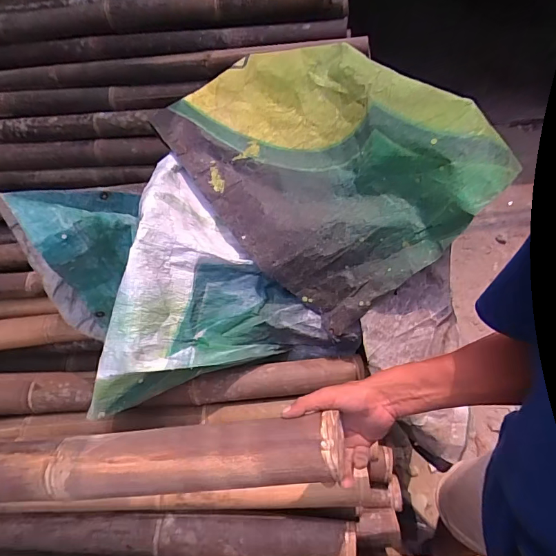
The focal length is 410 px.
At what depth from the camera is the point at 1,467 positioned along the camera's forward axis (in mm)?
544

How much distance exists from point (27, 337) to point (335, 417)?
0.813 meters

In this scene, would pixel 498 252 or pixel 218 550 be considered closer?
pixel 218 550

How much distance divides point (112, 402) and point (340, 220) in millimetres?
563

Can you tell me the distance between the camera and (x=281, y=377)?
0.907 metres

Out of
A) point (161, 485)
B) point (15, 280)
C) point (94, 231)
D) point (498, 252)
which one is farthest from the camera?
point (498, 252)

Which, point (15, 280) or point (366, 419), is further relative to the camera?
point (15, 280)

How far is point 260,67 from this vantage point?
3.475 ft

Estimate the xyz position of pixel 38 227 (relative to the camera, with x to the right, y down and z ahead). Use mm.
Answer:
(-394, -84, 669)

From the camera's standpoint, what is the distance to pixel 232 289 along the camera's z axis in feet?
2.984

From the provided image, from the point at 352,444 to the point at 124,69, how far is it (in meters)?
1.288

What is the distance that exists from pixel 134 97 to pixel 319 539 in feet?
4.292

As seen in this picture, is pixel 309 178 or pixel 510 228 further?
pixel 510 228

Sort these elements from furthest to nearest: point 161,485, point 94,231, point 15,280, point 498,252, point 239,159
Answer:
point 498,252 → point 15,280 → point 239,159 → point 94,231 → point 161,485

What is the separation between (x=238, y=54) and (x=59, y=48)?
0.582 m

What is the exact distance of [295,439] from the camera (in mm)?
493

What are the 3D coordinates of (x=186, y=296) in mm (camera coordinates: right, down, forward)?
(-185, 37, 820)

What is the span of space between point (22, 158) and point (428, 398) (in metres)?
1.434

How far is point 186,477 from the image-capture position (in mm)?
506

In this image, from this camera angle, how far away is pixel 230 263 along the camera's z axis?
87.2 cm

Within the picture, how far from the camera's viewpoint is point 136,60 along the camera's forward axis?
125.2 centimetres

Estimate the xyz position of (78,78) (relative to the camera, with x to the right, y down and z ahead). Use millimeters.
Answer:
(-651, -648, 1321)

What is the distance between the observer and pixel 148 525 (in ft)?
2.413
